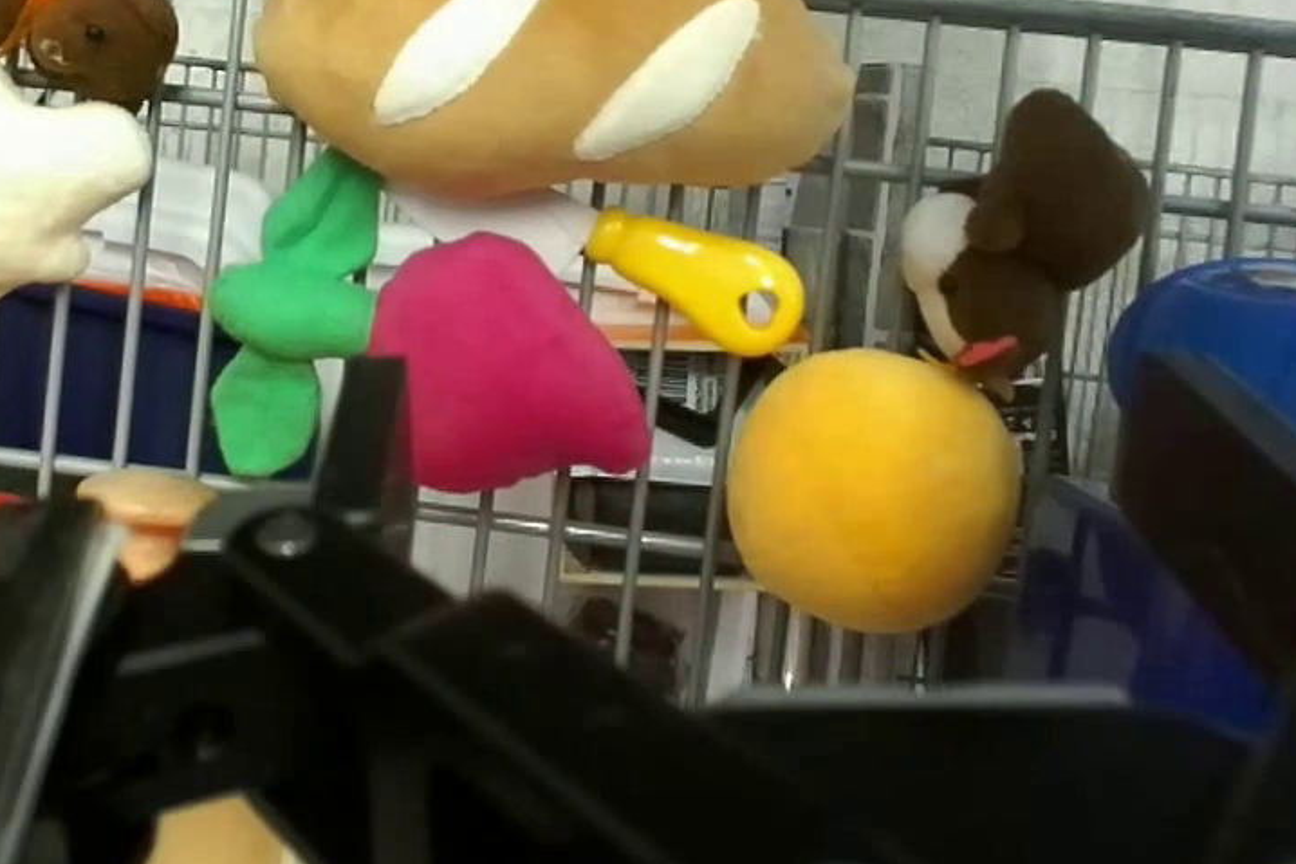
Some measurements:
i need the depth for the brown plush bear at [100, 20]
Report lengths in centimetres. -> 32.3 centimetres.
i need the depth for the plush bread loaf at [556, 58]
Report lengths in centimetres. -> 29.0 centimetres.
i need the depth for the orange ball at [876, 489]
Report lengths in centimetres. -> 29.1 centimetres.
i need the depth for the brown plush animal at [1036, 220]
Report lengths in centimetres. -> 30.1 centimetres.
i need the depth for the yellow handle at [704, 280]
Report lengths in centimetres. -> 33.1 centimetres.
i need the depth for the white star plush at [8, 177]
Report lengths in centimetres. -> 32.7 centimetres.
